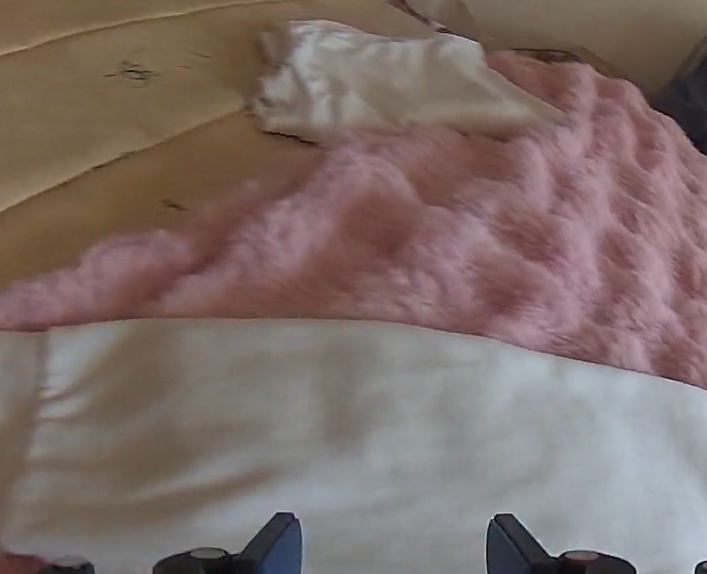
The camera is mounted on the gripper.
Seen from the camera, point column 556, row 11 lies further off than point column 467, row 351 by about 118cm.
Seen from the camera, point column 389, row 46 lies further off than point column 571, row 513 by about 41cm.
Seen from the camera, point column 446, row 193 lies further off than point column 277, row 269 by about 11cm.
